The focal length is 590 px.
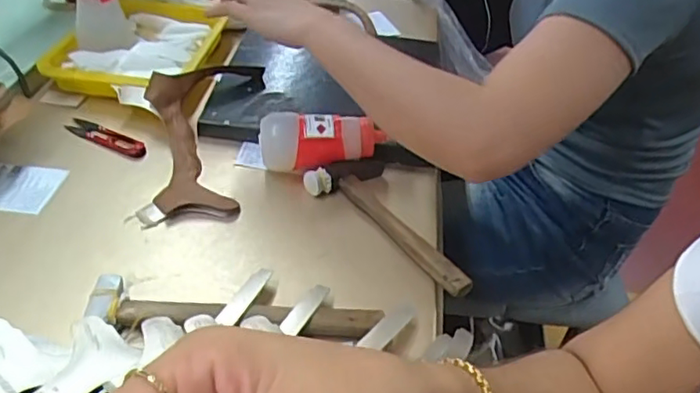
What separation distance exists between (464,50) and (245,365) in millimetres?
1113

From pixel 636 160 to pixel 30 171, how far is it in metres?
0.695

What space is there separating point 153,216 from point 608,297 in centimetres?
62.6

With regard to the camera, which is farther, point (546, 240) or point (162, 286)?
point (546, 240)

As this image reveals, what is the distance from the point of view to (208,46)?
86.5 centimetres

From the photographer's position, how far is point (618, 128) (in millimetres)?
693

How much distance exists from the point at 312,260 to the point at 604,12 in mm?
349

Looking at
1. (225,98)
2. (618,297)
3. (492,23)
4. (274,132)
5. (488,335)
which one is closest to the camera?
(274,132)

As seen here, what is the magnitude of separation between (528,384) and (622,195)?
0.536 meters

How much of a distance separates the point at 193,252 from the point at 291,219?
0.107 metres

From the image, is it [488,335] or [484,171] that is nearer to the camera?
[484,171]

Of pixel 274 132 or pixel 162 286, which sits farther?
pixel 274 132

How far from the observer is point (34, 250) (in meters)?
0.564

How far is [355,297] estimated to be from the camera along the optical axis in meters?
0.551

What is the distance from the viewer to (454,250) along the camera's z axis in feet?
2.601

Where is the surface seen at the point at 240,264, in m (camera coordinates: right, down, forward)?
(-0.104, 0.064, 0.565)

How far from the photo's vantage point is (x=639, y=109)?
67.6 cm

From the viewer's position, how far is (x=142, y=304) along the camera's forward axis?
1.653 feet

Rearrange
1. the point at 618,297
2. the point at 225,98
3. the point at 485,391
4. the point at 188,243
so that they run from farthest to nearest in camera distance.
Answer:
1. the point at 618,297
2. the point at 225,98
3. the point at 188,243
4. the point at 485,391

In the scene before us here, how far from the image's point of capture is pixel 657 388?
0.293m

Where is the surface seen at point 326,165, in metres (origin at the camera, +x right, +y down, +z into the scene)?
(-0.026, -0.035, 0.667)

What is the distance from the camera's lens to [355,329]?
51.1 centimetres

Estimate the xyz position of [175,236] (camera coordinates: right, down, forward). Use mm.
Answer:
(-175, 40, 599)
